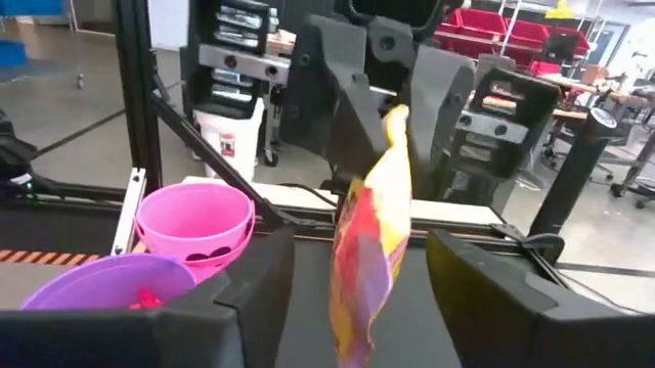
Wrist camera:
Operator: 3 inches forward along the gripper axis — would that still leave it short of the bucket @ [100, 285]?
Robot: yes
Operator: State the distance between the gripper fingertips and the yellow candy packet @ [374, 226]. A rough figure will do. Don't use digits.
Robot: one inch
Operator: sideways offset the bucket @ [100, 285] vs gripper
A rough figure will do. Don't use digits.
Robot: left: ten inches
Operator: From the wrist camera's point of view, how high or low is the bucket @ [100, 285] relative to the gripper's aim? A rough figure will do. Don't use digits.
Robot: down: six inches
